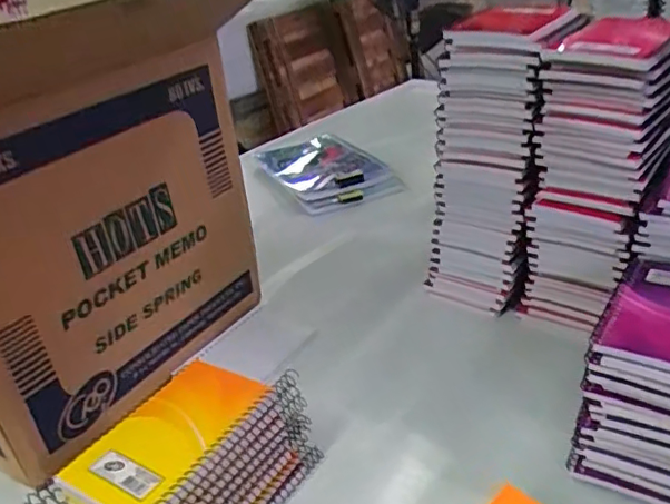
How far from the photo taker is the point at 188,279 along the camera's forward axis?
0.61 m

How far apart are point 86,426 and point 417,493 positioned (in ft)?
0.93

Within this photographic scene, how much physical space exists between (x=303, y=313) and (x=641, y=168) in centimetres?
37.5

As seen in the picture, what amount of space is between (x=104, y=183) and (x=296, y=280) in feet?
1.05

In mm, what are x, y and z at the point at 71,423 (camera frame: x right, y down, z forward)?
(-219, 142, 525)

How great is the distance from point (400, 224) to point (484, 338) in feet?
0.92

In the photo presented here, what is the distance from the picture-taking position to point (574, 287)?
24.50 inches

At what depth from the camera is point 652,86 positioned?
479 mm

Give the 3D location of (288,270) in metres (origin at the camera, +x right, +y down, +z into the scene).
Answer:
(-0.058, 0.024, 0.789)

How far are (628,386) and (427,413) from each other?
0.584ft

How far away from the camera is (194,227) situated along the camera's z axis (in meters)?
0.60

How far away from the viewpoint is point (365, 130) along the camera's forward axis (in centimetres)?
128.4

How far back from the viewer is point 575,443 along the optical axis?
0.47 m

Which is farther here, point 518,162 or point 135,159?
point 518,162

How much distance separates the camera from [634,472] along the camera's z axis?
1.495 ft

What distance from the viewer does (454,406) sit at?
55.4 centimetres

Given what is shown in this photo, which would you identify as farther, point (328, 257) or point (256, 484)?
point (328, 257)

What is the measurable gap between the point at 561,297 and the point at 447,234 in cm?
13.3

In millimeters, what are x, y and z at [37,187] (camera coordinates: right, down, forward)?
(-208, -45, 443)

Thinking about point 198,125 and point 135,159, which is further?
point 198,125

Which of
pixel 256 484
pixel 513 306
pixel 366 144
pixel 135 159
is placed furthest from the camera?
pixel 366 144

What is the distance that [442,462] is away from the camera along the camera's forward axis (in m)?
0.50

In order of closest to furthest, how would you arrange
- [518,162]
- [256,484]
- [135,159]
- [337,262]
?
[256,484]
[135,159]
[518,162]
[337,262]
